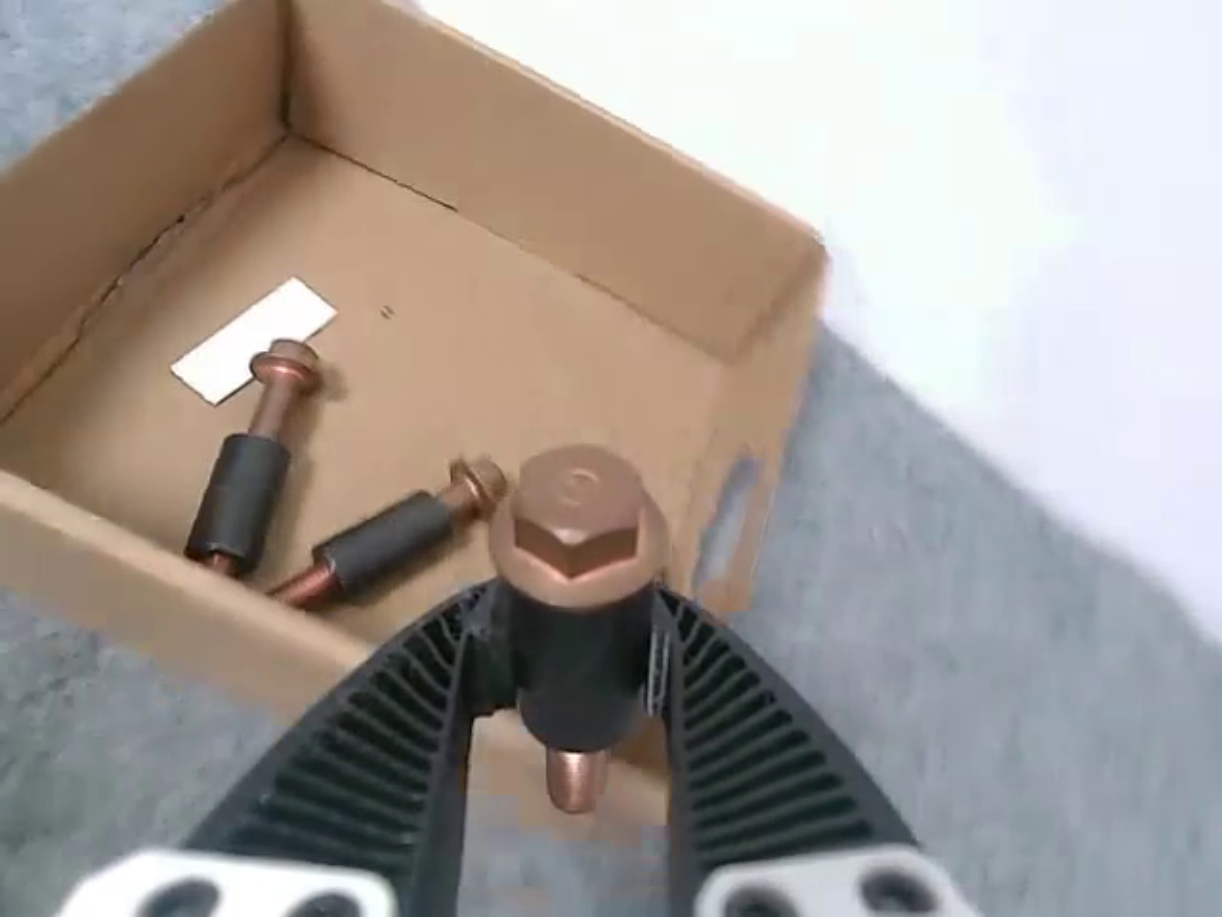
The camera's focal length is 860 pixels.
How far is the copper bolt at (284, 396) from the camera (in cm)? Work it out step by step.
True span ≈ 2.5 cm
Opposite edges: (283, 427), (286, 341)
Span in pixels = √((286 − 283)² + (427 − 341)²) = 86 px
Depth = focal length × true span ÷ span in pixels = 860 × 2.5 ÷ 86 = 25.0 cm
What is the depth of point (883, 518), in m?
0.331
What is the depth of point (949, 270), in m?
0.329
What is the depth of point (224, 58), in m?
0.264
